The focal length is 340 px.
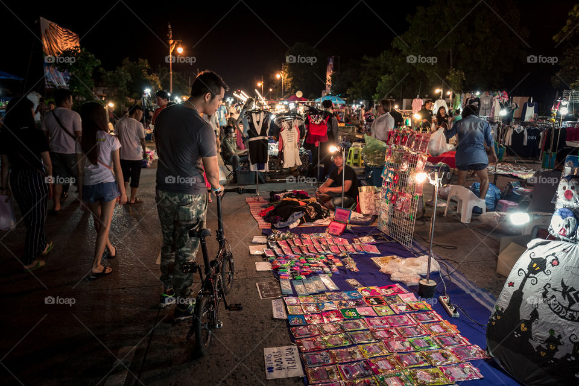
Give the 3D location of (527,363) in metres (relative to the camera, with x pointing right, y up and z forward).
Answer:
(1.90, -1.36, 2.70)

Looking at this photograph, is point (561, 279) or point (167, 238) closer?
point (561, 279)

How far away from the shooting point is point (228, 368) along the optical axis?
291 cm

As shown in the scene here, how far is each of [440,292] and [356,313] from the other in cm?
126

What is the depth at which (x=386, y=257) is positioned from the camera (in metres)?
5.10

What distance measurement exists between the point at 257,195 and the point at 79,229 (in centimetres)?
393

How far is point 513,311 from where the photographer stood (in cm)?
285

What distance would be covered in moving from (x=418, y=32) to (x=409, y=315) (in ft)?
89.1

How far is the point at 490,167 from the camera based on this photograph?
1243 centimetres

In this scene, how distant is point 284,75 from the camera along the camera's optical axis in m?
69.9

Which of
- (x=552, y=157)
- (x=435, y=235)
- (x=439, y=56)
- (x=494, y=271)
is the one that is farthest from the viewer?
(x=439, y=56)

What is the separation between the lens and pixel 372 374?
9.32 ft

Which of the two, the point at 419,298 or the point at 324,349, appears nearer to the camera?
the point at 324,349

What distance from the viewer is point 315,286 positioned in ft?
14.1

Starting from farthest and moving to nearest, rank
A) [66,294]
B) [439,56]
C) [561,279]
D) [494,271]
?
[439,56]
[494,271]
[66,294]
[561,279]

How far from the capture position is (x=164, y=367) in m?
2.89

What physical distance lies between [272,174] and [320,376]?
27.5 ft

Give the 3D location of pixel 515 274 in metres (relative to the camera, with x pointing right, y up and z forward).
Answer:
(1.96, -0.71, 2.94)

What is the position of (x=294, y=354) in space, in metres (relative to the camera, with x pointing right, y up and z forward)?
(0.05, -1.47, 3.08)

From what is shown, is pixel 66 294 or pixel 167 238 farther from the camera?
pixel 66 294

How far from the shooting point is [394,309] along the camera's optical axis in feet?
12.4

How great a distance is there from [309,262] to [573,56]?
762 inches

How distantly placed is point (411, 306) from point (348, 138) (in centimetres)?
1163
